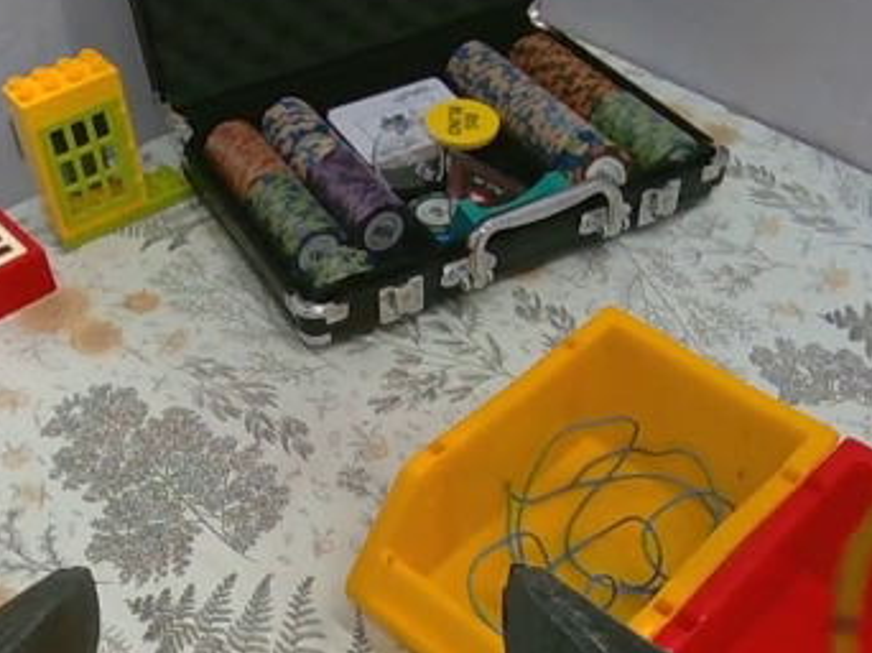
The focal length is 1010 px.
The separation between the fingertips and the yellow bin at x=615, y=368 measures 364 mm.
